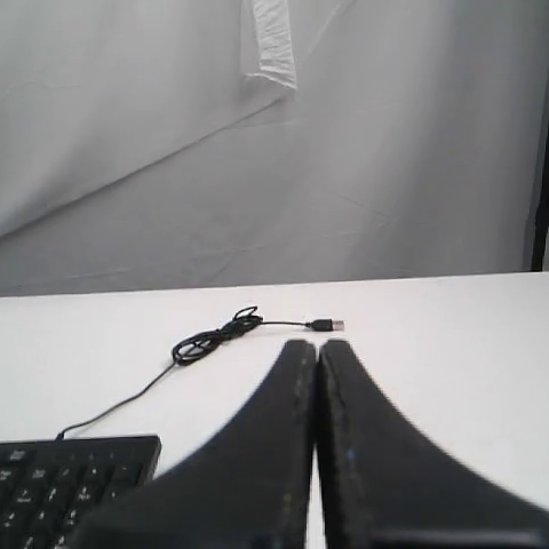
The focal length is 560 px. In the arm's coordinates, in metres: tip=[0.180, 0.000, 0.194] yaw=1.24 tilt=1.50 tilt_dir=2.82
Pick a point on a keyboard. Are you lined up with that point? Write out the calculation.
Keyboard: at (14, 494)
Going straight down, the gripper lands: below the picture
Offset right in the picture ≈ -0.196 m
Offset up in the picture ≈ 0.167 m
Picture right, in the arm's axes = (cos(yaw), sin(yaw)) = (cos(1.24), sin(1.24)) = (0.325, 0.946)
Picture up, in the arm's axes = (-sin(yaw), cos(yaw)) = (-0.946, 0.325)
Move = offset right × picture right + offset up × picture up = -0.196 × (0.325, 0.946) + 0.167 × (-0.946, 0.325) = (-0.222, -0.131) m
New position = tip + move = (0.180, 0.000) + (-0.222, -0.131) = (-0.042, -0.131) m
Length of the move = √((-0.222)² + (-0.131)²) = 0.258 m
Lined up (within 0.02 m)? 0.258 ≥ 0.02, so no
